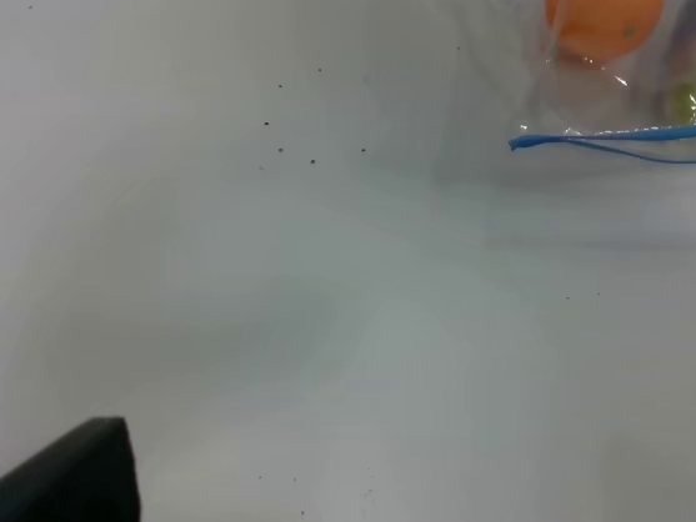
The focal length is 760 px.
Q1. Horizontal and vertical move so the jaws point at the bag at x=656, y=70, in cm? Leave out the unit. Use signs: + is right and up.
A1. 12.8, 2.2

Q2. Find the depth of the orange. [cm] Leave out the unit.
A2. 38.1

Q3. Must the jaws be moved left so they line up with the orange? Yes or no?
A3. no

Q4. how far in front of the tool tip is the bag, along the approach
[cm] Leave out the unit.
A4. 30.6

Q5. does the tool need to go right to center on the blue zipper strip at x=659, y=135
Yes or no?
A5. yes

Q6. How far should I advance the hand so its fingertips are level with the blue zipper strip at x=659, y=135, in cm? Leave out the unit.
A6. 27.5

